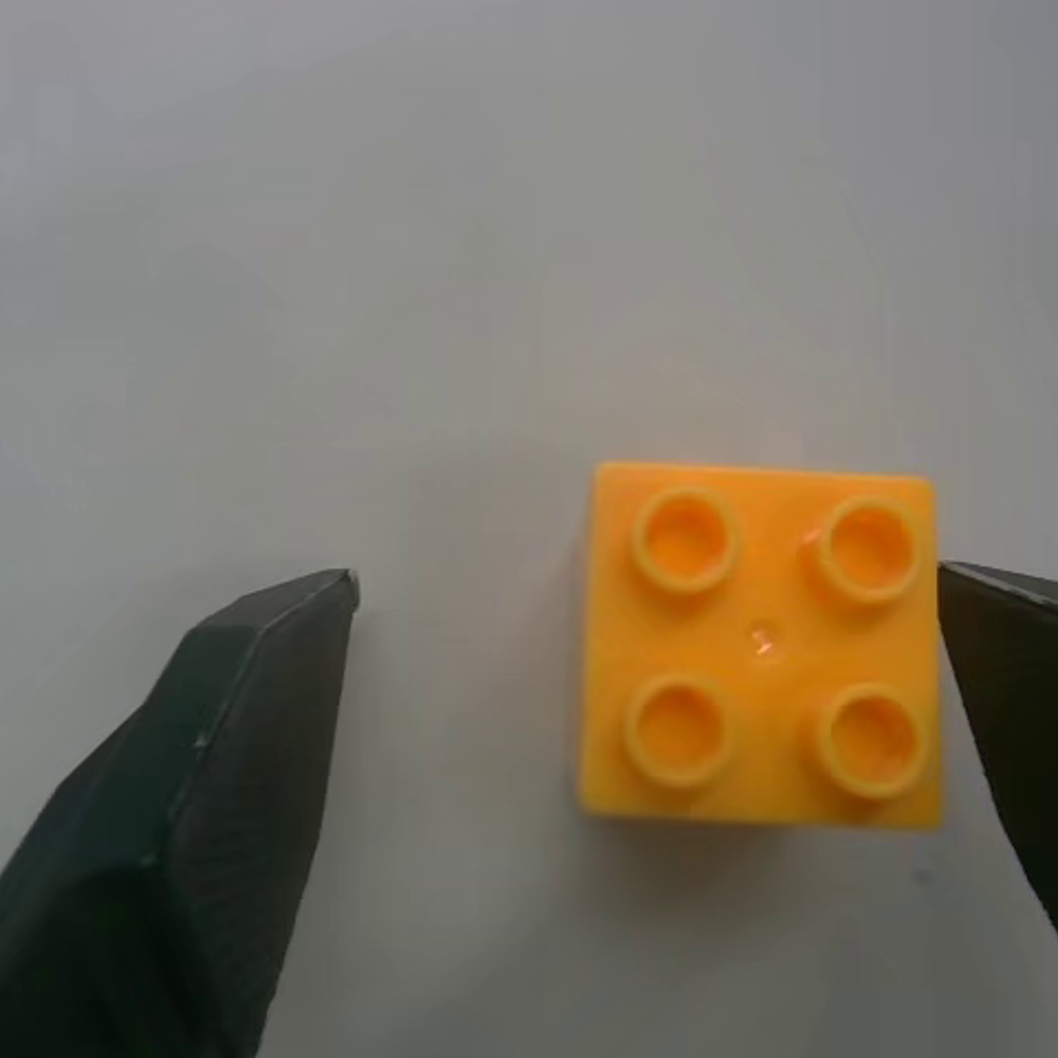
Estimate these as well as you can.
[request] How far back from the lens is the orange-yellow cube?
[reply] Roughly 0.08 metres.
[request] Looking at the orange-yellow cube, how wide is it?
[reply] Roughly 0.03 metres.
